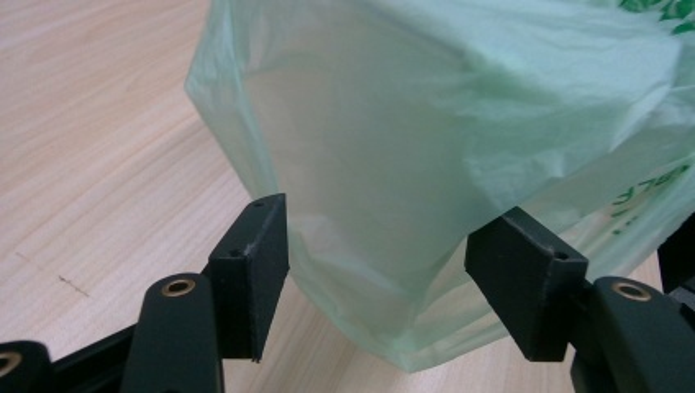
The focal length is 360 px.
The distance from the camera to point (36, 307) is 17cm.
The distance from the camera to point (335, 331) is 19cm.
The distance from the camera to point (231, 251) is 7cm.
